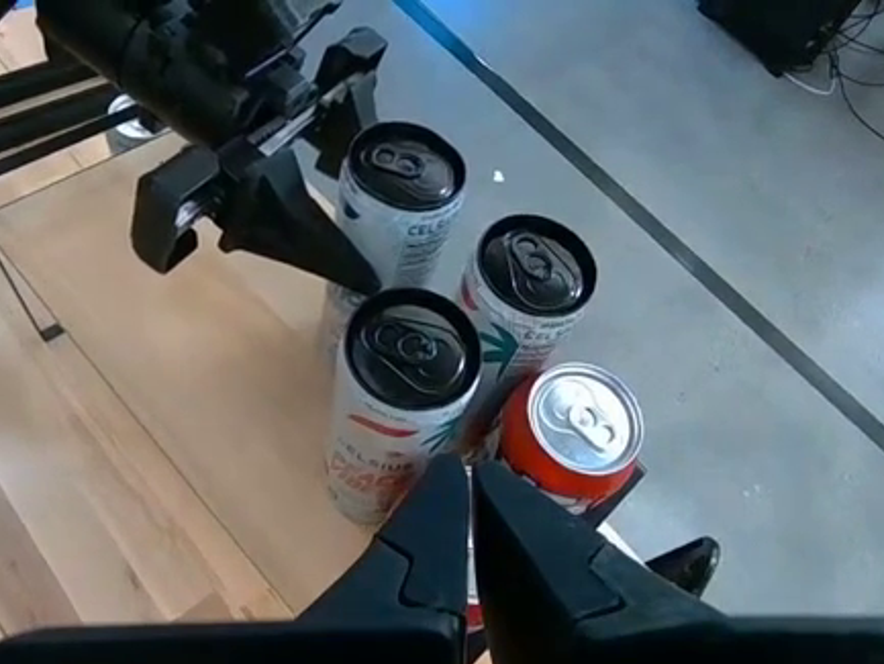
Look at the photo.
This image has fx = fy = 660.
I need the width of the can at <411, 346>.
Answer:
The true width of the can at <411, 346> is 2.1 inches.
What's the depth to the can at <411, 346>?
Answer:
The can at <411, 346> appears at a camera distance of 10.1 inches.
